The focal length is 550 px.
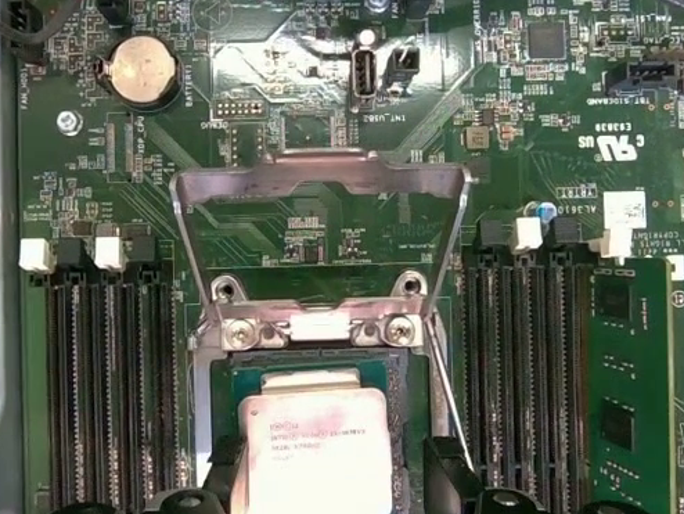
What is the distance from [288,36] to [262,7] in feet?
0.040

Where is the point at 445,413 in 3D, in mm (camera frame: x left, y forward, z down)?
(-31, 167, 47)

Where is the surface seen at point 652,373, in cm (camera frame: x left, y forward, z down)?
(-7.7, 14.1, 2.9)

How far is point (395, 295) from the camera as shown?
0.166m

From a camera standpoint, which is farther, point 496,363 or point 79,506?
point 496,363

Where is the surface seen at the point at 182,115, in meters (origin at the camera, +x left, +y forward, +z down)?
(0.049, 0.163, -0.043)

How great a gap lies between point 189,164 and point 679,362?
0.161 metres

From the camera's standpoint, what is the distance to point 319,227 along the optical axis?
16.6cm

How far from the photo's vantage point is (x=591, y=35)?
17.1 cm

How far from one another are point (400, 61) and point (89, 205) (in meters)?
0.102

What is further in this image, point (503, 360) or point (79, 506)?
point (503, 360)

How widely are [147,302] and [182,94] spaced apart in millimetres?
64

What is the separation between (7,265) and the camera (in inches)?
6.13

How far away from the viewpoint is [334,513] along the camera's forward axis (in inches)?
6.28

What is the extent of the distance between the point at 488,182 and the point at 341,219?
0.151ft

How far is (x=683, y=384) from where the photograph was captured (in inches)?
6.82

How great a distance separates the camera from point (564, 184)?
0.560ft

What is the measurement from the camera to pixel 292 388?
15.8 cm

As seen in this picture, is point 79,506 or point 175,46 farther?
point 175,46

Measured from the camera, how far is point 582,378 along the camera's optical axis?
0.543ft

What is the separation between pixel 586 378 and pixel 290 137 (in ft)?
0.368
